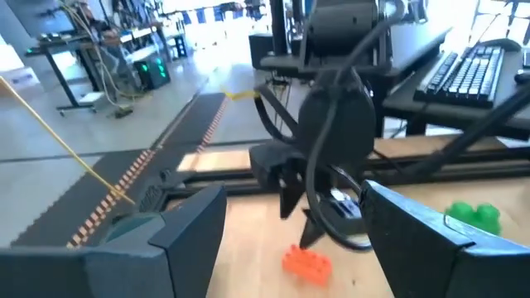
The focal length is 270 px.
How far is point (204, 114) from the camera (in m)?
3.117
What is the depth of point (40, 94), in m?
4.648
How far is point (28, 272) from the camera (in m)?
0.037
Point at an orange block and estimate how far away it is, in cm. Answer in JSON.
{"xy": [304, 263], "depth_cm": 37.1}
